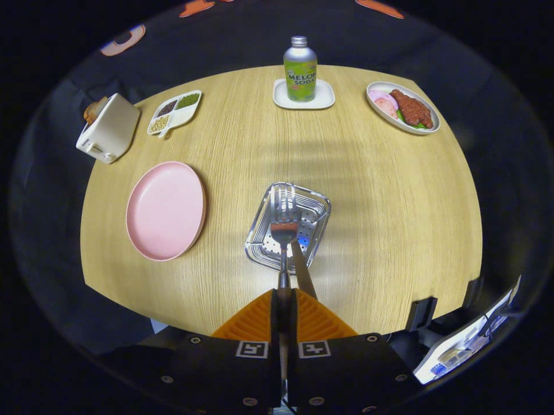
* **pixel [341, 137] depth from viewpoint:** 324 millimetres
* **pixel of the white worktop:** not visible
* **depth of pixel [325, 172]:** 312 millimetres
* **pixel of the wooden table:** [395, 230]
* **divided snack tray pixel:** [175, 111]
